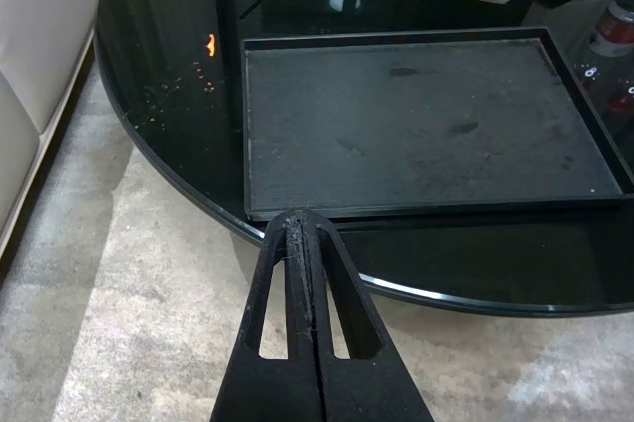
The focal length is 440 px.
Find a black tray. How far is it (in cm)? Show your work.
Location: (405, 123)
Opposite edges: (244, 130), (596, 115)
Apparent size = √((596 − 244)² + (130 − 115)²) = 352 px
Physical size ≈ 36.1 cm
Depth = focal length × physical size ÷ apparent size = 440 × 36.1 ÷ 352 = 45.1 cm
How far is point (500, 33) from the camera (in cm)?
51.2
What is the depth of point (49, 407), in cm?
75.0
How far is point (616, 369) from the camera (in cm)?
76.6
